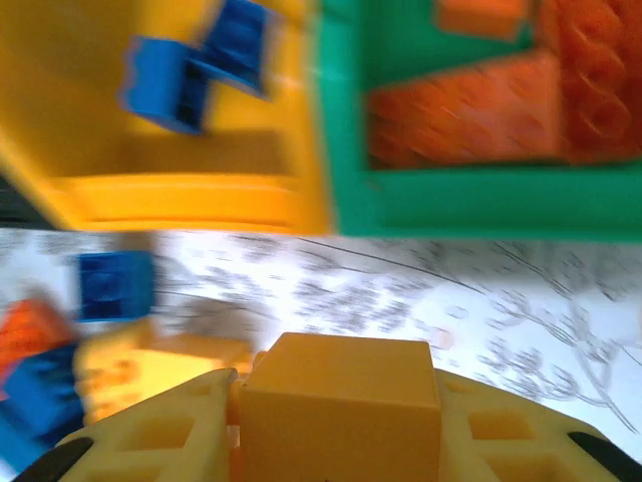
Once the picture is rotated 180 degrees, which would have the larger top-origin y pixel value, the blue brick @ (116, 280) or the yellow brick @ (335, 407)? Answer: the blue brick
Suppose the orange-yellow bin @ (98, 168) moved straight down the image without any sideways drift. Would it end up in the right half of the frame? Answer: no
If the screen darkens row by row starting at the bottom, which of the blue brick @ (116, 280) or the yellow brick @ (335, 407) goes dark first? Answer: the yellow brick
Which direction, right or left as seen in the image, should the blue brick @ (116, 280) be nudged to get it farther from the yellow brick @ (335, 407)? Answer: left
If an editor dragged the two together until they overlapped, respecting occlusion by depth, which of the yellow brick @ (335, 407) or the blue brick @ (116, 280) would get covered? Answer: the blue brick
Towing the blue brick @ (116, 280) and the yellow brick @ (335, 407) away from the lens together, is the blue brick @ (116, 280) the trailing one? Answer: no
